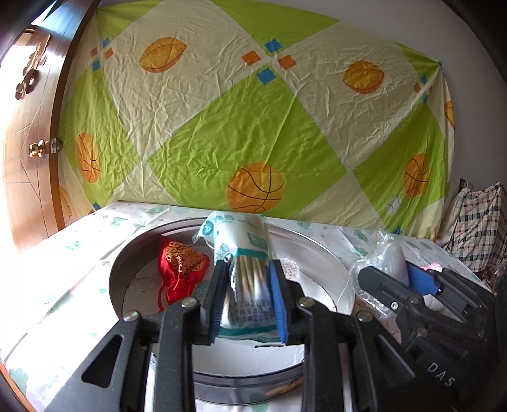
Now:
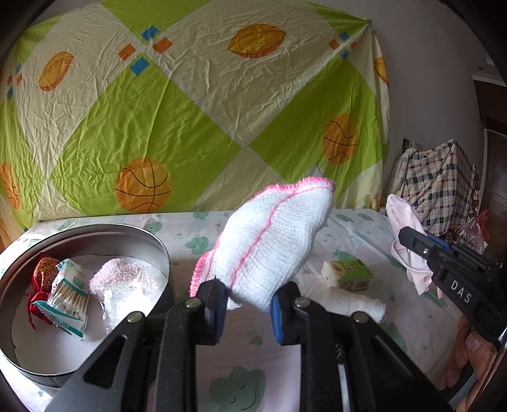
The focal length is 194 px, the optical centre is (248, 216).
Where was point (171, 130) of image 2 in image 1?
[294, 144]
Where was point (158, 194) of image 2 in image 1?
[270, 199]
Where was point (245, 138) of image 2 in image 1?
[351, 164]
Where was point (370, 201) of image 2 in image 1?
[430, 232]
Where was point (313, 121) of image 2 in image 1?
[399, 157]
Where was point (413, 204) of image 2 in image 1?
[461, 240]
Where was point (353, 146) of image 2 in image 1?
[424, 183]
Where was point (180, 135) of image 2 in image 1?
[301, 150]
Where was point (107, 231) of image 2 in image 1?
hidden
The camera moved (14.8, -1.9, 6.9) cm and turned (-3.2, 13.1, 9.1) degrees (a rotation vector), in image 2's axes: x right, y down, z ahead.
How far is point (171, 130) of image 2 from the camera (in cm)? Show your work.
In image 1: (294, 144)
Lens distortion: too large to triangulate
Estimated depth: about 36.9 cm
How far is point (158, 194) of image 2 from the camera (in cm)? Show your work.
In image 1: (270, 199)
Lens distortion: too large to triangulate
Estimated depth: about 43.2 cm
